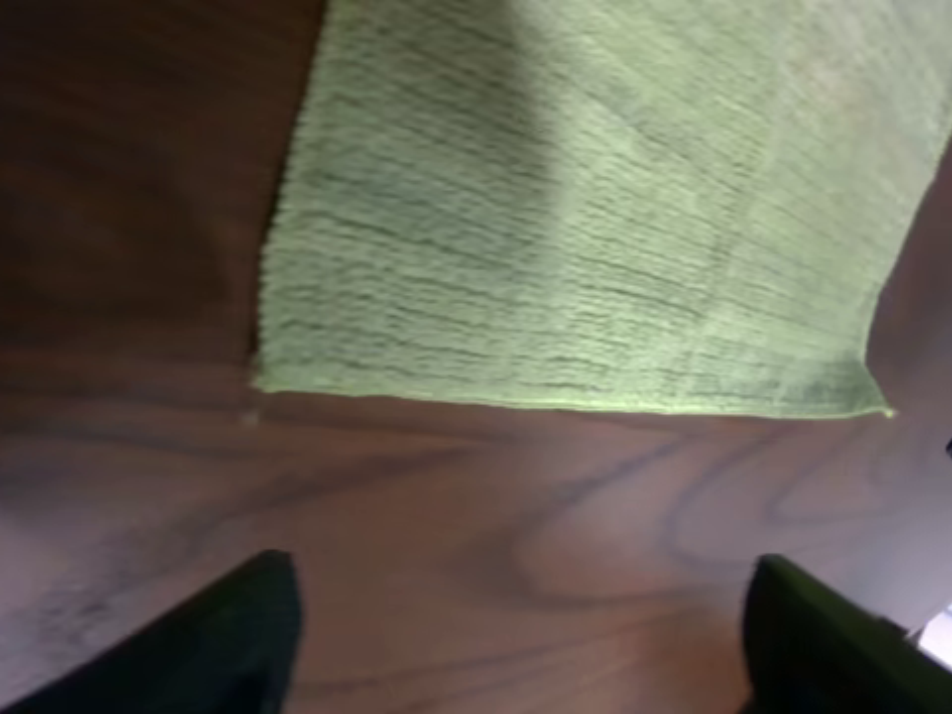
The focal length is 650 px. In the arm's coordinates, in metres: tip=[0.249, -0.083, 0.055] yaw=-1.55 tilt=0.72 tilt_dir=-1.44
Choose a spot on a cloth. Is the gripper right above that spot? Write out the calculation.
Cloth: at (605, 181)
Spot straight below the gripper: (303, 416)
Gap right in the image ≈ 0.093 m
Gap up in the image ≈ 0.046 m
Image right, in the arm's axes = (cos(yaw), sin(yaw)) = (cos(-1.55), sin(-1.55)) = (0.021, -1.000)
Image up, in the arm's axes = (-sin(yaw), cos(yaw)) = (1.000, 0.021)
Move = gap right × image right + gap up × image up = 0.093 × (0.021, -1.000) + 0.046 × (1.000, 0.021) = (0.048, -0.092) m
New position = tip + move = (0.249, -0.083) + (0.048, -0.092) = (0.297, -0.175) m
Distance to move = √(0.048² + (-0.092)²) = 0.104 m
Lined up (within 0.02 m)? 0.104 ≥ 0.02, so no
